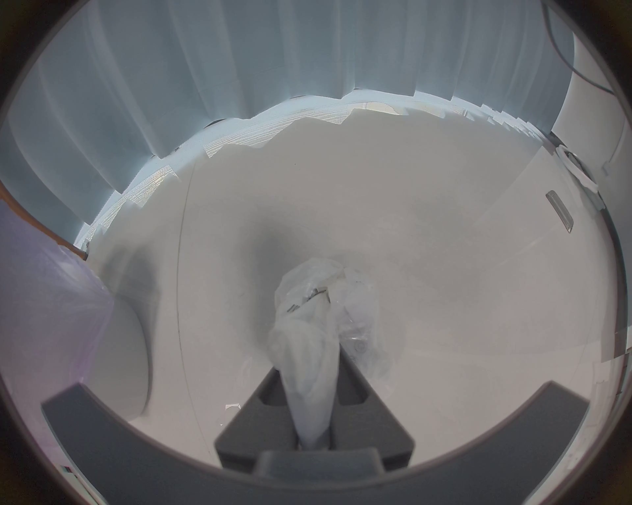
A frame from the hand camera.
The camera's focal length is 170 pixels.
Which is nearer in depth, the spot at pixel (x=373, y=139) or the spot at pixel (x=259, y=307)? The spot at pixel (x=259, y=307)
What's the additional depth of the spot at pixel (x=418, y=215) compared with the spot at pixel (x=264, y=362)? 0.053 m
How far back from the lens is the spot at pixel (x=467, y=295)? 0.141 m
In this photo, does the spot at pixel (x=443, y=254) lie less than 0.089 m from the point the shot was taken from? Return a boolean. False
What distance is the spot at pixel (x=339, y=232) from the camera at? 0.189 m
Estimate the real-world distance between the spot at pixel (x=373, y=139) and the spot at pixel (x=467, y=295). 0.291 m
